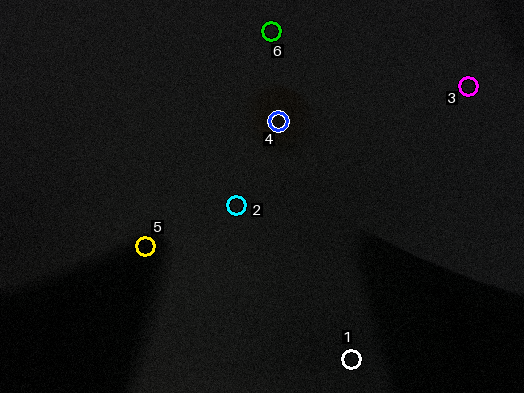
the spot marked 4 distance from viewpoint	13 inches
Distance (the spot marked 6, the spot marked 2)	9 inches
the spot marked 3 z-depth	15 inches
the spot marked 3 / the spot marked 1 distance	13 inches
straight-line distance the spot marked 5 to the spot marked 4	9 inches
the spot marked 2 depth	14 inches
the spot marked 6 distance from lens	16 inches
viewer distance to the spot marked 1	12 inches
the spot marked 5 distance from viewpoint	5 inches
